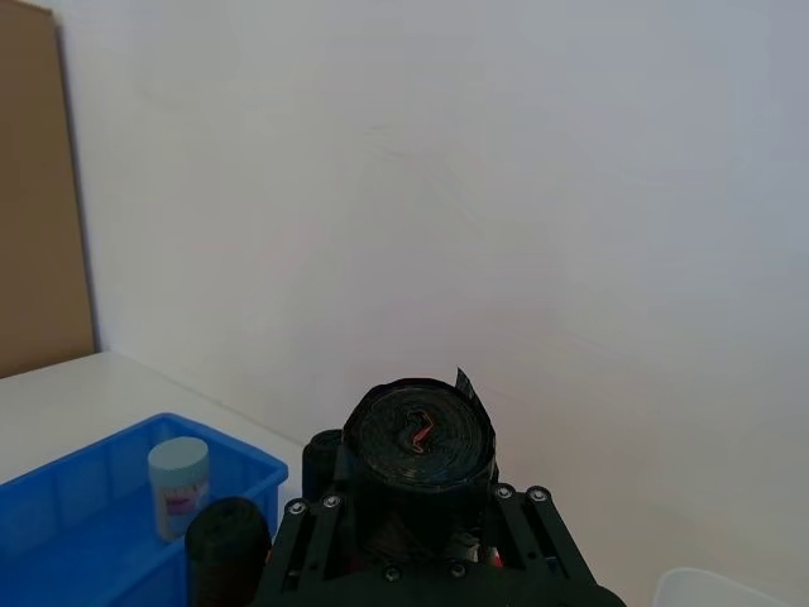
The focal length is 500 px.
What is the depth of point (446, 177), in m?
0.427
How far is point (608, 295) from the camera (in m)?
0.374
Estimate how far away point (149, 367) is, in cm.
76.5
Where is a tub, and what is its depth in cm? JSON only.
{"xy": [178, 486], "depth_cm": 42.5}
